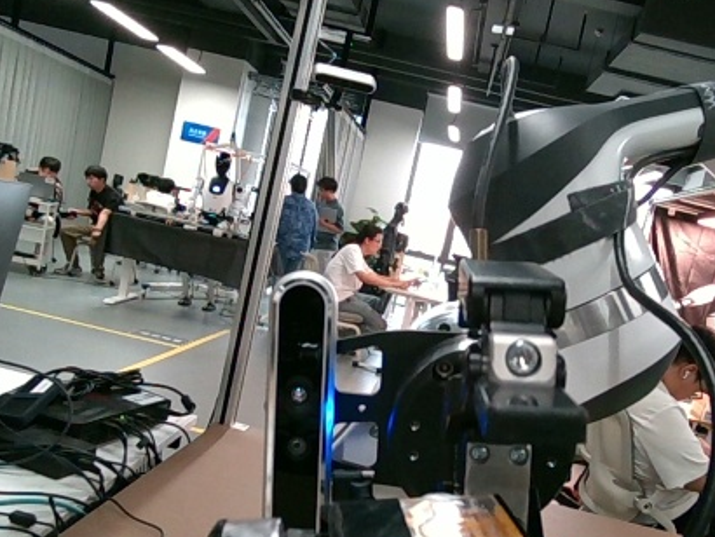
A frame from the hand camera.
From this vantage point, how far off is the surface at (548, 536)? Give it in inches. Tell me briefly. The estimated depth of the surface at (548, 536) from the camera is 47.2 in.
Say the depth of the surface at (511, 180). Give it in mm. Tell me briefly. The camera sees the surface at (511, 180) at a depth of 400 mm.
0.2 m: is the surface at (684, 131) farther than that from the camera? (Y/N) Y
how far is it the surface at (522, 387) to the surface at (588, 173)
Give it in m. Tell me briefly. The surface at (522, 387) and the surface at (588, 173) sit about 0.262 m from each other.
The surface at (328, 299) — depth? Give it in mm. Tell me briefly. The camera is separated from the surface at (328, 299) by 203 mm.
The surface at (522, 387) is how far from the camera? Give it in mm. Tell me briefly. The distance from the camera to the surface at (522, 387) is 172 mm.
